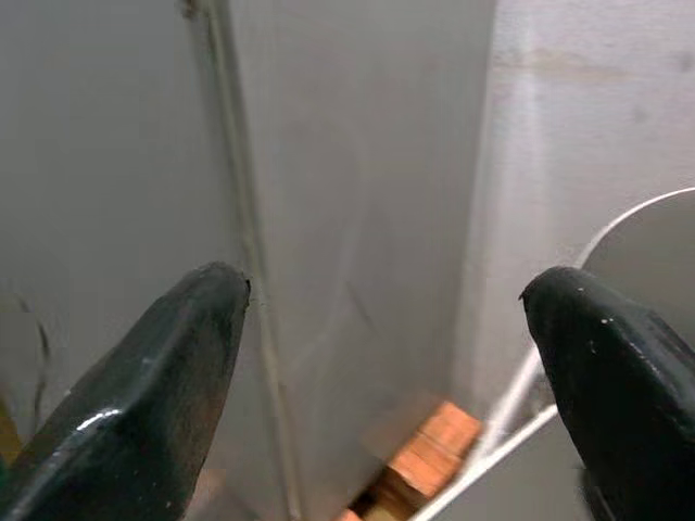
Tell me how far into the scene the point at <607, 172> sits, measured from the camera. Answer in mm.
580 mm
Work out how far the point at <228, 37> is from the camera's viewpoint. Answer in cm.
30.7 cm
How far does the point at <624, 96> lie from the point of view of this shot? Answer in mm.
534 mm
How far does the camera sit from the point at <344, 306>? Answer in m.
0.542 m
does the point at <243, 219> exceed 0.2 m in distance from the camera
Yes
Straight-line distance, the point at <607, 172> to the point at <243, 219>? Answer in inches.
19.4 in
